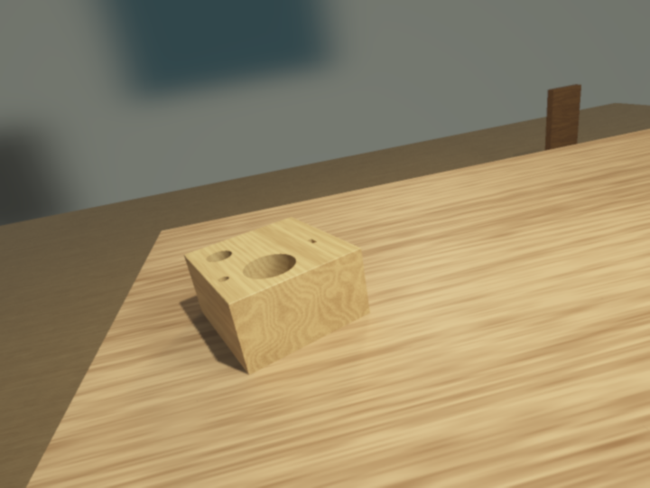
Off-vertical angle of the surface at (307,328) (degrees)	0
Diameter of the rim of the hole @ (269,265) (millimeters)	45
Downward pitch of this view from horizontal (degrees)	23
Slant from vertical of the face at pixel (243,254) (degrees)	90
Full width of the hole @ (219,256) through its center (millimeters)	24
